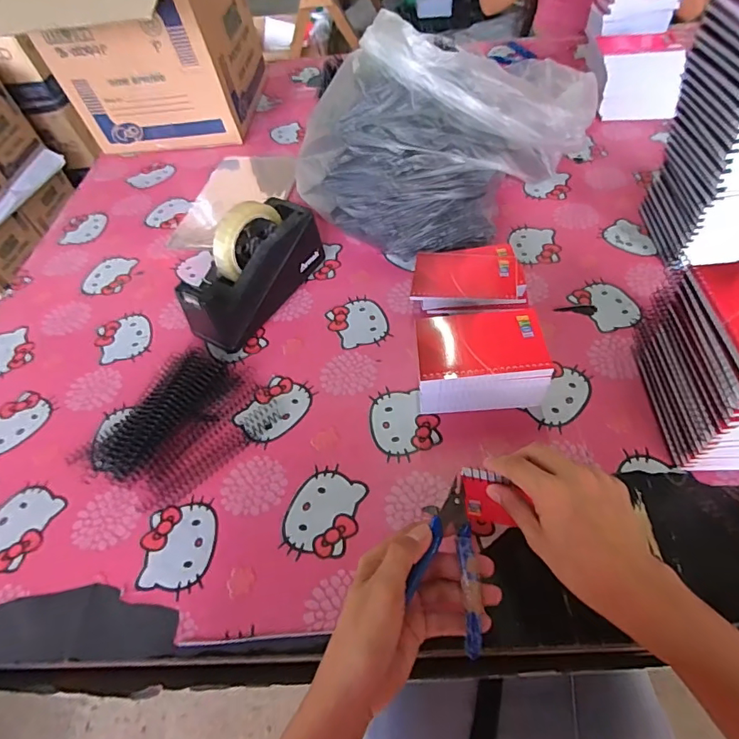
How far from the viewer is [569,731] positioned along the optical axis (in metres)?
0.52

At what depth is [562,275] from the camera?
0.63 m

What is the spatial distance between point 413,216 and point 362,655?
19.87 inches

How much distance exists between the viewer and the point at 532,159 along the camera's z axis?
68.7 centimetres

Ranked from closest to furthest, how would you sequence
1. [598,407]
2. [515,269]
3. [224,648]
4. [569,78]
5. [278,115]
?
1. [224,648]
2. [598,407]
3. [515,269]
4. [569,78]
5. [278,115]

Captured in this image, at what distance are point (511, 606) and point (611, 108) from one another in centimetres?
83.9

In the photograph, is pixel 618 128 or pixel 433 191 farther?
pixel 618 128

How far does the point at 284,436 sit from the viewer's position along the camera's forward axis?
1.828 ft

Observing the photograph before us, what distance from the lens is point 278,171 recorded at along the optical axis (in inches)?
41.14

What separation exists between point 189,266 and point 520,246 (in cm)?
50.5

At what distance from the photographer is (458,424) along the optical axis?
534mm

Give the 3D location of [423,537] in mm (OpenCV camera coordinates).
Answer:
(43, 126, 375)

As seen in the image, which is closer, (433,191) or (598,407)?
(598,407)

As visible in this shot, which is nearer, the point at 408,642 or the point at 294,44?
the point at 408,642

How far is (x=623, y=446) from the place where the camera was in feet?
1.60

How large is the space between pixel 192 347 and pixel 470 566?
0.41 m

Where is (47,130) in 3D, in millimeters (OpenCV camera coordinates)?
(-1488, -1120, 2265)

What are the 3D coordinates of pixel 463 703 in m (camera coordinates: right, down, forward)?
(0.106, 0.360, 0.550)

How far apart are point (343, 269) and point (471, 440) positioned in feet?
1.05

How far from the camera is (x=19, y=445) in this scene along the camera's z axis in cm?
60.3

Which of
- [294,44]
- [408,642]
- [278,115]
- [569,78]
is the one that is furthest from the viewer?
[294,44]

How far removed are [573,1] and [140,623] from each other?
1389 millimetres

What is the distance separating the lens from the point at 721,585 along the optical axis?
1.346ft
